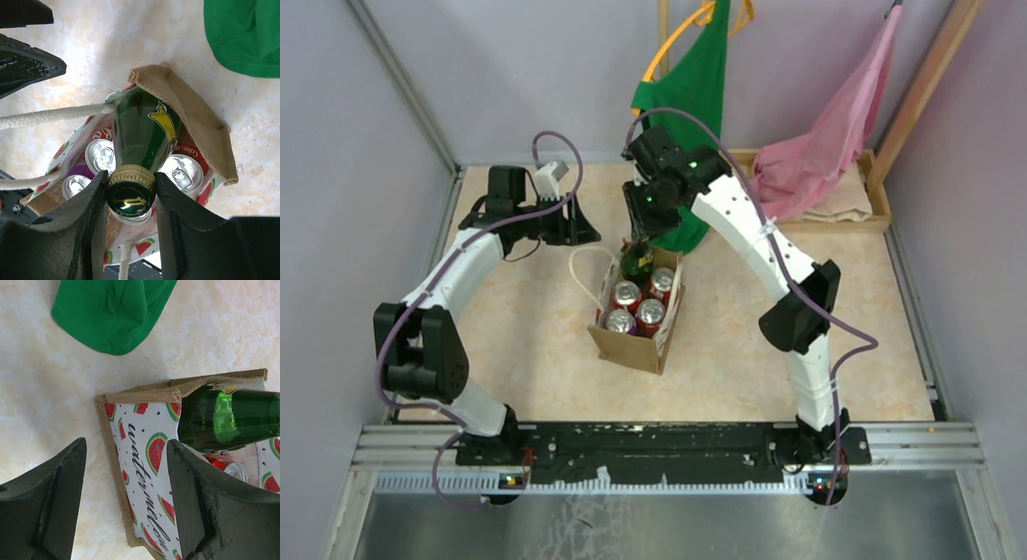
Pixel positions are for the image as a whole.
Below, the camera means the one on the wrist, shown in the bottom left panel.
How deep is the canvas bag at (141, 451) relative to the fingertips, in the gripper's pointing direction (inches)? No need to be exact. 2
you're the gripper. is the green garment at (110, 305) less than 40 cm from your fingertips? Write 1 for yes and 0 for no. 1
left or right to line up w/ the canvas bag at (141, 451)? right
